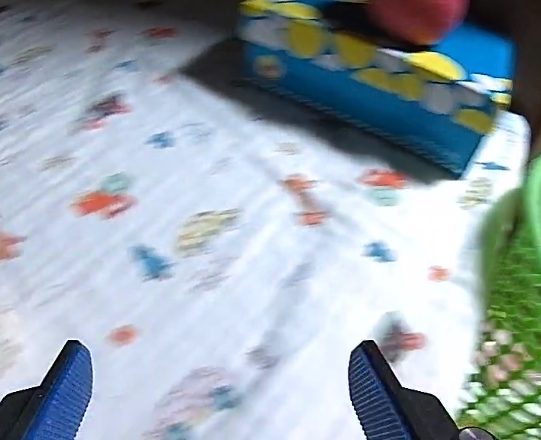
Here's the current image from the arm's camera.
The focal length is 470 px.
(1) Find the depth of the spot at column 446, row 139.
(1) 35.7cm
(2) 16.6cm
Solution: 1
(2) In this image, which is closer: the spot at column 18, row 45 or the spot at column 233, row 298?
(1) the spot at column 233, row 298
(2) the spot at column 18, row 45
Solution: 1
(3) Say how much deeper the spot at column 446, row 44 sits than the spot at column 390, row 428.
(1) 12.1cm
(2) 26.6cm
(3) 5.5cm
Solution: 2
